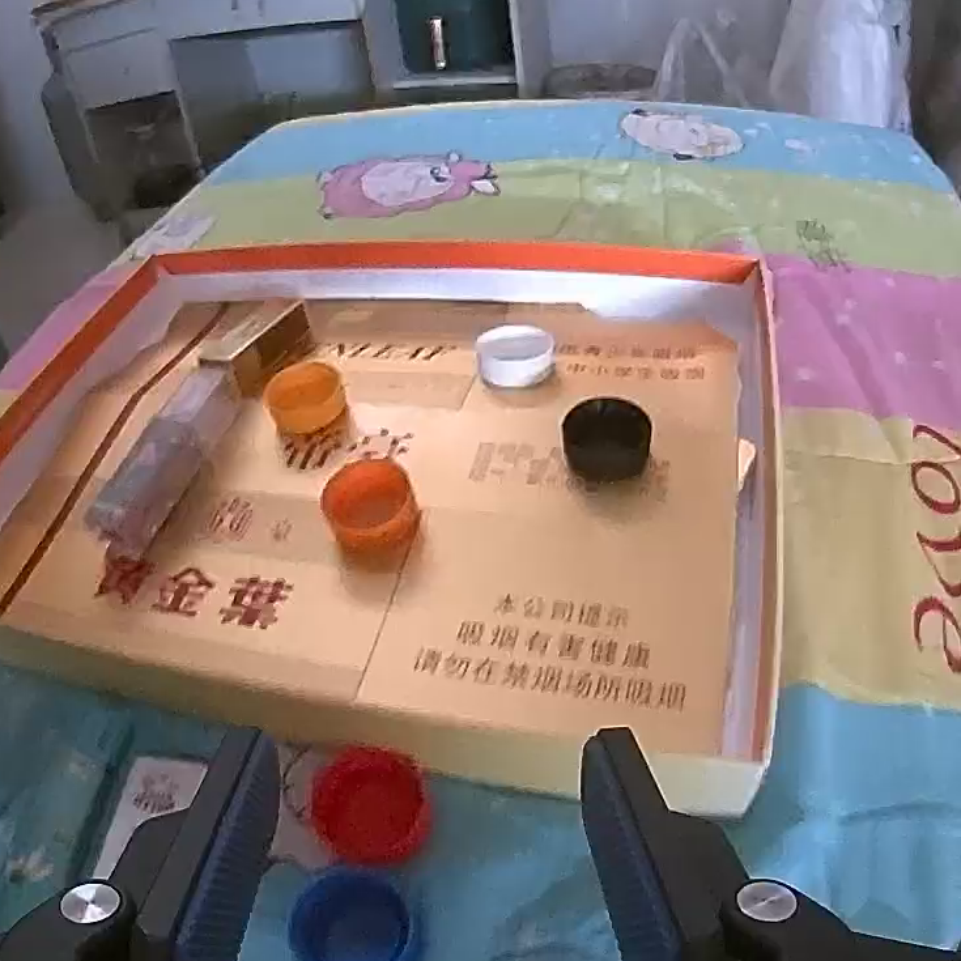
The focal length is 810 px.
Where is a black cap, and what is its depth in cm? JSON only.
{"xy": [607, 437], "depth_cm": 27.1}
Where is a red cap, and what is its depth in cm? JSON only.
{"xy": [369, 804], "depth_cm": 20.2}
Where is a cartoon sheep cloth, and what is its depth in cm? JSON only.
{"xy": [949, 454], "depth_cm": 26.3}
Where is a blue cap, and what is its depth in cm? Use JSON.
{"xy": [352, 928], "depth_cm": 18.0}
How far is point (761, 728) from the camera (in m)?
0.172
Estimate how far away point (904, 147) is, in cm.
48.1
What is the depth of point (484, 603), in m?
0.244
